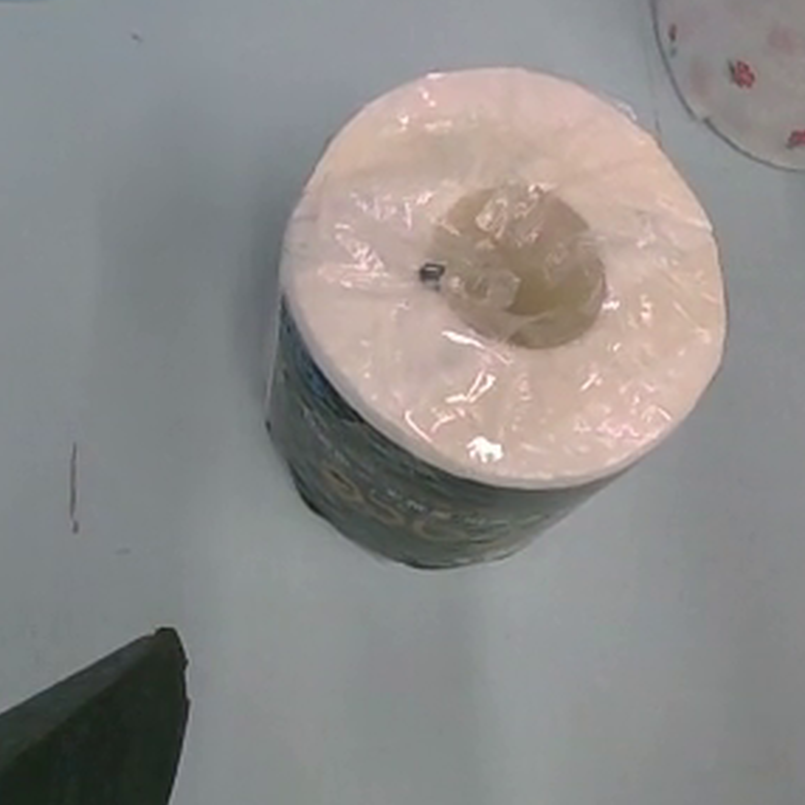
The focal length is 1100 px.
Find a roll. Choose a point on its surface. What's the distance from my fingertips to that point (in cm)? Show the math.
Where the fingertips would meet: pixel (499, 651), depth ≈ 14.9 cm
Roll: pixel (499, 274), depth ≈ 23.9 cm
Ahead = object depth - fingertip depth = 23.9 - 14.9 = 9.0 cm
Right of the fingertips ≈ -0.1 cm
Down from the fingertips ≈ -7.1 cm
Distance = √(ahead² + right² + down²) = √(9.0² + (-0.1)² + (-7.1)²) = 11.5 cm
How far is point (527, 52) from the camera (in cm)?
37.3
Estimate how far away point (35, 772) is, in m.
0.103
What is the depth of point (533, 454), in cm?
23.3
